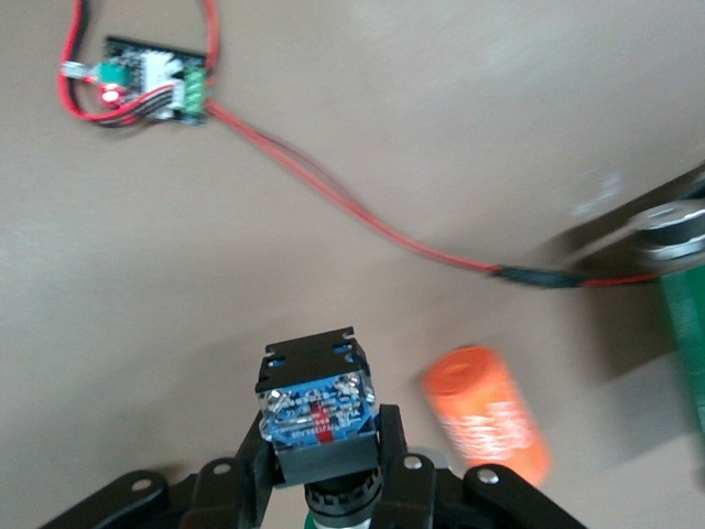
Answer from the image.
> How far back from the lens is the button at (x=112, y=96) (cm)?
20.8
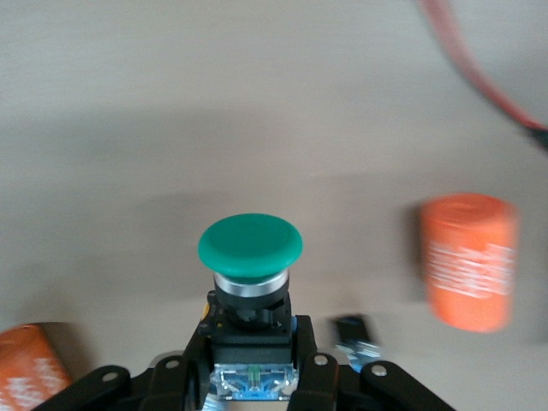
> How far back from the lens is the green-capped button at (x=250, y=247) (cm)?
12.2
